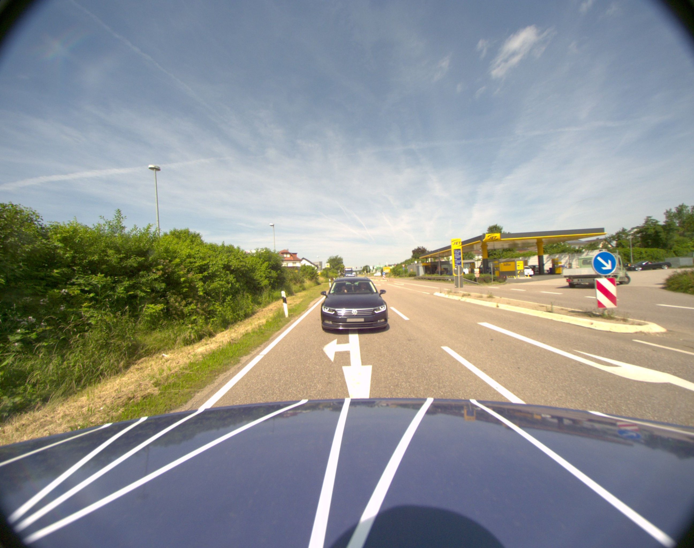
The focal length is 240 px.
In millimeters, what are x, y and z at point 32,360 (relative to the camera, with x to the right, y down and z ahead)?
(-5768, 1537, 4455)

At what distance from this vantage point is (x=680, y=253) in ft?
149

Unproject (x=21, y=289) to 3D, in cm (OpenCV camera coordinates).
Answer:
(-685, 27, 510)

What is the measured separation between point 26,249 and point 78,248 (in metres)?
0.86

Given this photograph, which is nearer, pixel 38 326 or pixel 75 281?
pixel 38 326

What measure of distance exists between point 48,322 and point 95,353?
1.03 m

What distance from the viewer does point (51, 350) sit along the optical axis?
177 inches

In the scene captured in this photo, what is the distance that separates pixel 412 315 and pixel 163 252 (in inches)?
362

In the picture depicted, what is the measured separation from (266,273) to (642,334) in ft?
57.2

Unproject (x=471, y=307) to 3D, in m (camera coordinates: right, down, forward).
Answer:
(5.50, 1.36, 10.89)

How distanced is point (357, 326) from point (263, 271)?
13012 mm

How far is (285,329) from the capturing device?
7854mm

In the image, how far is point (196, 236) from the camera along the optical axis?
44.5ft

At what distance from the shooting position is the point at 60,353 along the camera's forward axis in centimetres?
495

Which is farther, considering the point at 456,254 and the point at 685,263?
the point at 685,263

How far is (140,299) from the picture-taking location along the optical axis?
691 cm

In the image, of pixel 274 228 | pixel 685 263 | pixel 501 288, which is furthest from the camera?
pixel 685 263

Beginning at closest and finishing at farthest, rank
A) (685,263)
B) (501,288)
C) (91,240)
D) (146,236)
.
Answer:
(91,240) → (146,236) → (501,288) → (685,263)

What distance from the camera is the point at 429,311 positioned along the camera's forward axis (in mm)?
10131

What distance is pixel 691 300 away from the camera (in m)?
10.7

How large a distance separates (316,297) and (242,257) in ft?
20.9

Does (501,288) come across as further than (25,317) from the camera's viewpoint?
Yes

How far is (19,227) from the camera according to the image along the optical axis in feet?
18.9
